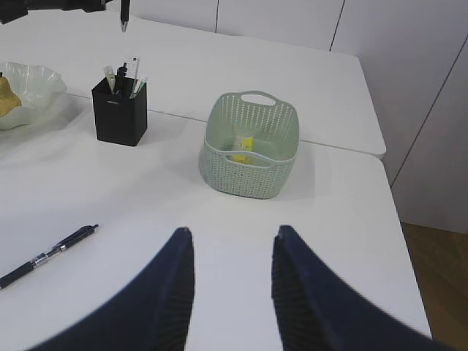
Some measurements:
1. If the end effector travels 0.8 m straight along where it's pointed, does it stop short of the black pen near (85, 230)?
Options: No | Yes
No
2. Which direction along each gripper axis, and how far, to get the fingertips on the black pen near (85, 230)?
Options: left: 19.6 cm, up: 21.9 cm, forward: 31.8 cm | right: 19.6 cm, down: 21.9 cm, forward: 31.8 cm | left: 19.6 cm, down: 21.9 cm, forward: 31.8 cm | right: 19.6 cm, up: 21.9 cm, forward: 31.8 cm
left: 19.6 cm, down: 21.9 cm, forward: 31.8 cm
